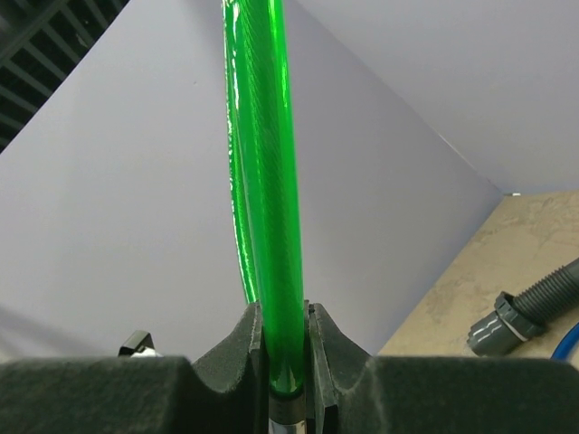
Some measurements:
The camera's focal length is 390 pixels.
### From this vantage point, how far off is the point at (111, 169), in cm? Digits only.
88.1

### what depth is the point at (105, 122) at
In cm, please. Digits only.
88.0

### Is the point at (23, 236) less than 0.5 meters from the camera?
No

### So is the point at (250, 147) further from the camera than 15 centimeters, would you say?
No

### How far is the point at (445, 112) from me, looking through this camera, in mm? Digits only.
819

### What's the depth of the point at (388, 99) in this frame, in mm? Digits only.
902

